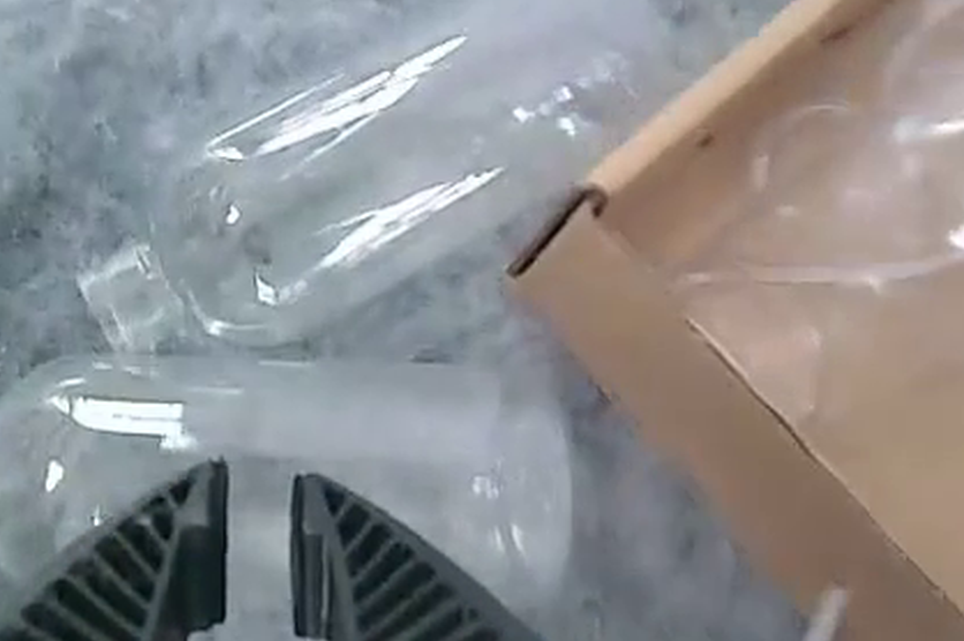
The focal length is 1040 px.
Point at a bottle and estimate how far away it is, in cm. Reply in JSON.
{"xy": [386, 164], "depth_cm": 22.8}
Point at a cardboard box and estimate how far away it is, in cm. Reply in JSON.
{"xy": [949, 626], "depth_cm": 15.9}
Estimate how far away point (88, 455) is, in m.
0.199
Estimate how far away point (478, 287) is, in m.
0.220
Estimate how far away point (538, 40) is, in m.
0.242
